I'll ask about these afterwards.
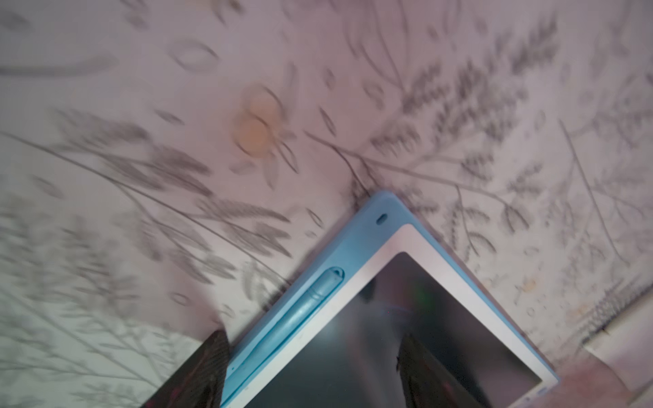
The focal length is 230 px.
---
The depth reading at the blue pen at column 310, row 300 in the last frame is 9.1 centimeters.
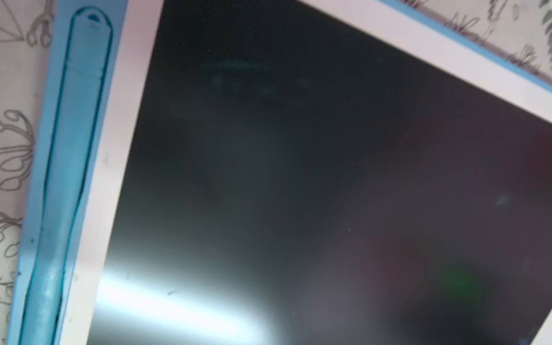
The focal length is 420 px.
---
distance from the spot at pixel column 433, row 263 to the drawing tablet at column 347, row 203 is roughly 5.8 centimeters
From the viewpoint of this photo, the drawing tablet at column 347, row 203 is 16.0 centimeters away.
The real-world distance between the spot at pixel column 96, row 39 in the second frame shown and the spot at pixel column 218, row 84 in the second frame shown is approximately 3.5 centimeters.
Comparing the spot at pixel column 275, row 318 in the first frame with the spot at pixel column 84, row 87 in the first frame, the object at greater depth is the spot at pixel column 275, row 318 in the first frame.
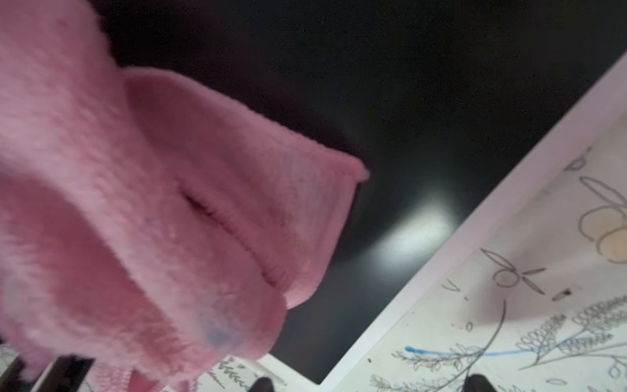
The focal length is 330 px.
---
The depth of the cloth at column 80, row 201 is 7.9 centimeters.
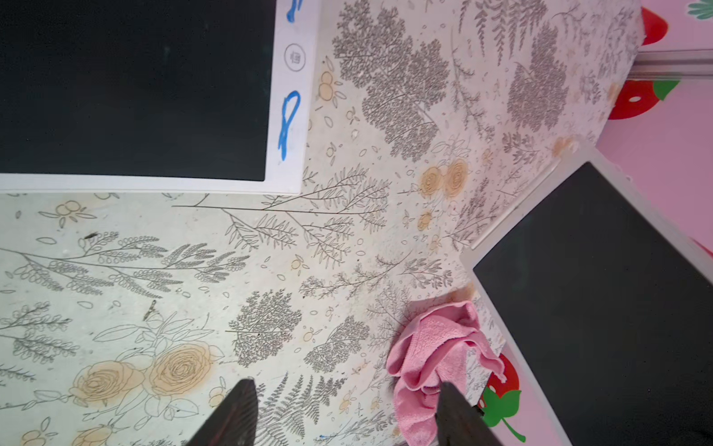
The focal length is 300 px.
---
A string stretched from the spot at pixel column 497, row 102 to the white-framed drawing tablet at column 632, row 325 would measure 21.6 centimeters.
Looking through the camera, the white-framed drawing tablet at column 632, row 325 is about 21.7 centimeters away.
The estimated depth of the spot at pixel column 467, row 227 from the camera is 36.2 centimeters.
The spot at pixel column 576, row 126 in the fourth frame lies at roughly 45.7 centimeters from the camera.
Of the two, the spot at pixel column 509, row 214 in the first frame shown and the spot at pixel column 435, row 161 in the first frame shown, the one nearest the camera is the spot at pixel column 435, row 161 in the first frame shown.
